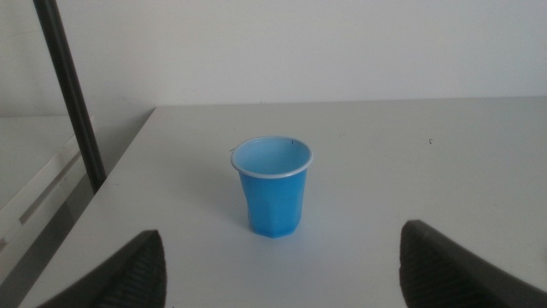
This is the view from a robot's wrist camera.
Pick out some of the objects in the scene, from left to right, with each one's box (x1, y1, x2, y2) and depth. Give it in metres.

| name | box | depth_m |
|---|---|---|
| black metal pole | [33, 0, 106, 192] | 0.369 |
| blue plastic cup | [231, 137, 313, 238] | 0.382 |

